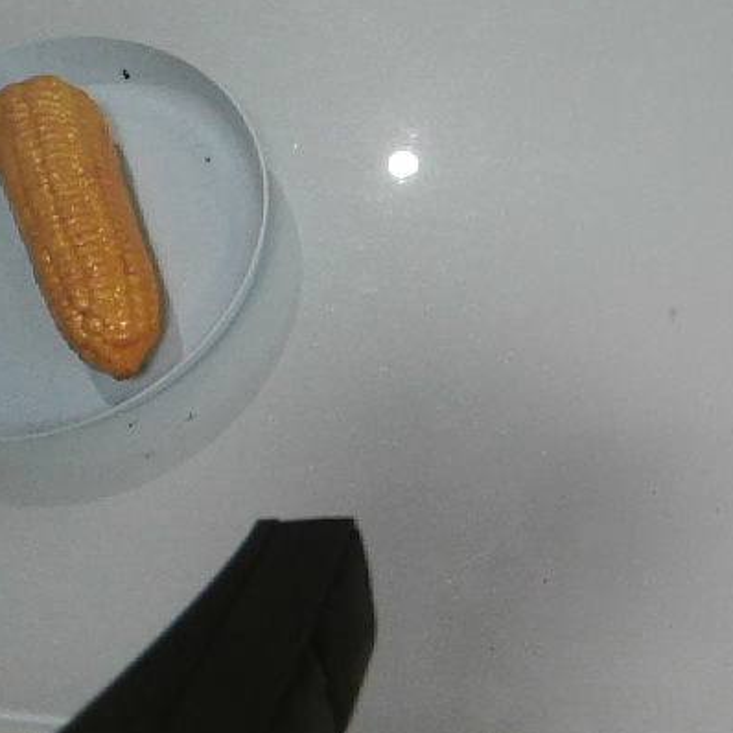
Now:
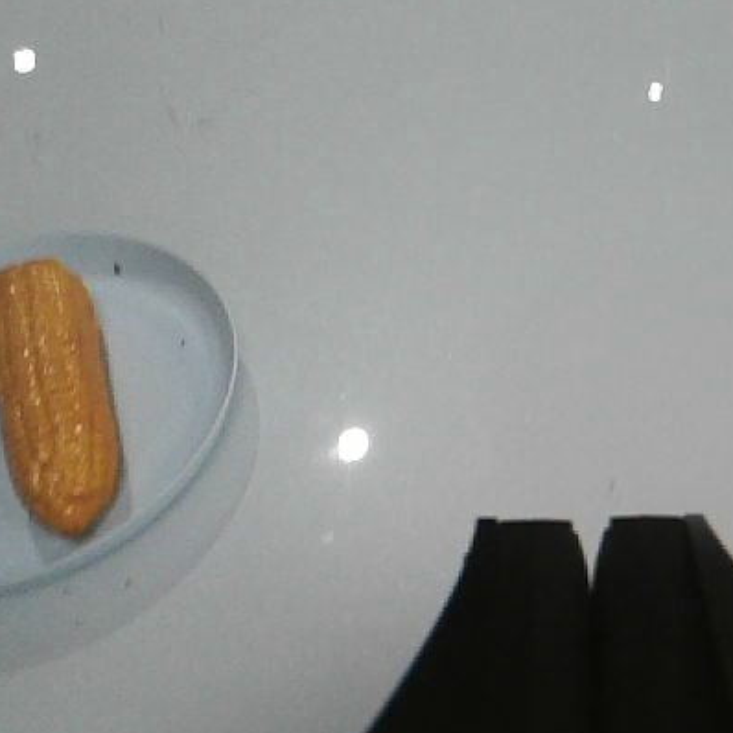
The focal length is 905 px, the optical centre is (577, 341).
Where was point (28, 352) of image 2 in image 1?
[45, 190]
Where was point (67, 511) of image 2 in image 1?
[116, 356]
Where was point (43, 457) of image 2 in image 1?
[81, 305]
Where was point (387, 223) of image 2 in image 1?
[410, 4]
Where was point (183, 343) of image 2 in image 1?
[207, 160]
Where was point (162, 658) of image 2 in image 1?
[233, 492]
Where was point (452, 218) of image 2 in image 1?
out of view
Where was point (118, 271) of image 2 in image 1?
[128, 79]
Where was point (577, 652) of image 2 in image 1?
on the gripper
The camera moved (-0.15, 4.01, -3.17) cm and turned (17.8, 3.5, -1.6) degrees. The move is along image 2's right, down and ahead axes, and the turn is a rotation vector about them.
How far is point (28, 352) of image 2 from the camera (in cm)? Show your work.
In image 1: (45, 190)
Lens distortion: small
Corrected for the turn = (45, 190) rotated by (-17.8, -3.5, 1.6) degrees = (-28, 457)
Shift in y = 457 - 352 = 105 px
Pixels from centre = 457 - 341 = 116 px
Depth = (focal length · move down - pixels from centre · move ahead) / shift = (905 · 4.01 - 116 · (-3.17)) / 105 = (3629.05 - (-367.72)) / 105 = 3996.77 / 105 = 38.1 cm
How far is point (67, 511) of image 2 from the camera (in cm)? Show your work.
In image 1: (116, 356)
Lens distortion: small
Corrected for the turn = (116, 356) rotated by (-17.8, -3.5, 1.6) degrees = (11, 639)
Shift in y = 639 - 511 = 128 px
Pixels from centre = 639 - 341 = 298 px
Depth = (focal length · move down - pixels from centre · move ahead) / shift = (905 · 4.01 - 298 · (-3.17)) / 128 = (3629.05 - (-944.66)) / 128 = 4573.71 / 128 = 35.7 cm
